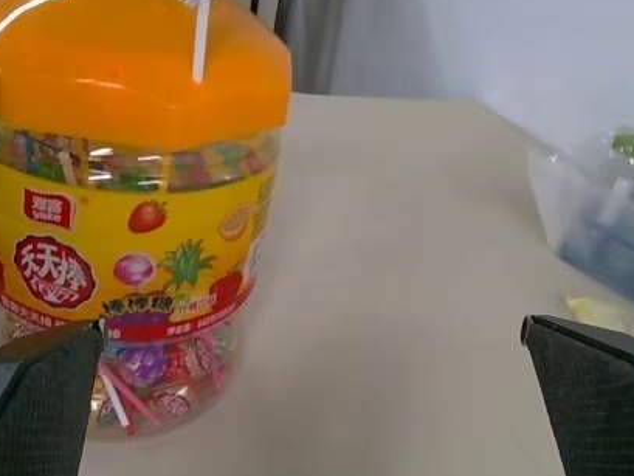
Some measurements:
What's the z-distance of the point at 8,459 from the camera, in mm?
64 mm
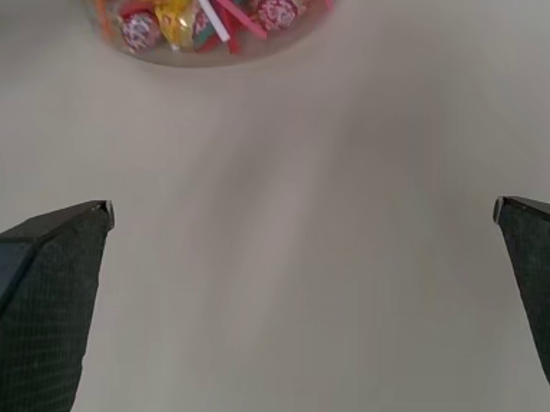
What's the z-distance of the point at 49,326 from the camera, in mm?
74 mm
